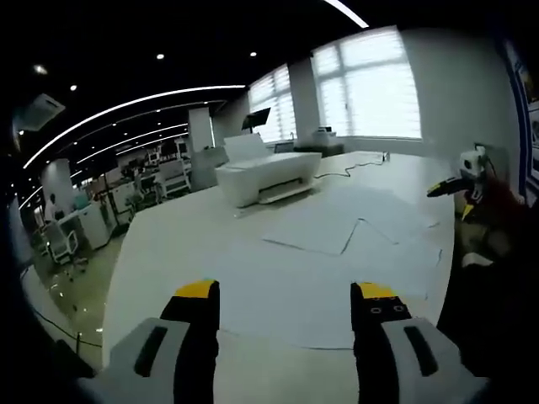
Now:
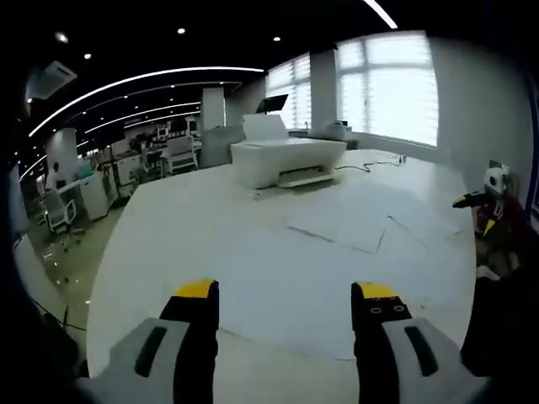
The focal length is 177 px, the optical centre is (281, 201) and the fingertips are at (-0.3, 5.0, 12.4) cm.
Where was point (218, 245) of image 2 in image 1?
[207, 260]
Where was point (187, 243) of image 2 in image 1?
[182, 260]
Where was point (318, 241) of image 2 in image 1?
[291, 251]
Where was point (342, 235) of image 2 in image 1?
[312, 242]
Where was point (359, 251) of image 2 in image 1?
[325, 254]
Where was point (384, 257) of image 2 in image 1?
[351, 259]
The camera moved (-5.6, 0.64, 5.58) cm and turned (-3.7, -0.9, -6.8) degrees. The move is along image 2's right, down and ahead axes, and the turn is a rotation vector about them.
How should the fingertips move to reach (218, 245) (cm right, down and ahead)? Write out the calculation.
Same point in image 1: (207, 260)
Lens distortion: too large to triangulate
Depth ≈ 31.2 cm
Right of the camera ≈ -11.8 cm
Down from the camera ≈ 8.3 cm
From the fingertips = (right, down, depth) − fingertips = (-11.8, 8.3, 31.2) − (-0.3, 5.0, 12.4) = (-11.5, 3.3, 18.8) cm
If I closed now, would that point be between the fingertips? no
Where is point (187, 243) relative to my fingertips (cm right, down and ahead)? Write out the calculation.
Same point in image 1: (182, 260)
Lens distortion: too large to triangulate
Depth ≈ 31.3 cm
Right of the camera ≈ -18.9 cm
Down from the camera ≈ 8.5 cm
From the fingertips = (right, down, depth) − fingertips = (-18.9, 8.5, 31.3) − (-0.3, 5.0, 12.4) = (-18.6, 3.5, 18.9) cm
If I closed now, would that point be between the fingertips? no
